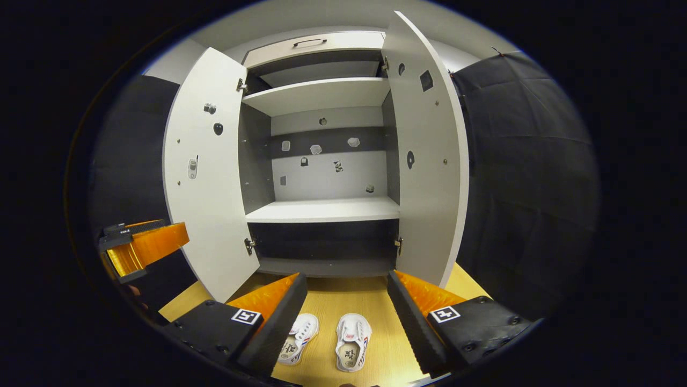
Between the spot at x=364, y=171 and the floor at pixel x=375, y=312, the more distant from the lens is the spot at x=364, y=171.
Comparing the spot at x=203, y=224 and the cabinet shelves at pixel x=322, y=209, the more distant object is the cabinet shelves at pixel x=322, y=209.
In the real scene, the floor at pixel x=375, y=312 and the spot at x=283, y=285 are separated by 0.470m, point to point.
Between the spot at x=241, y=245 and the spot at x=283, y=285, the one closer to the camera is the spot at x=283, y=285.
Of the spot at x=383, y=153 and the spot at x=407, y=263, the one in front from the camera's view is the spot at x=407, y=263.
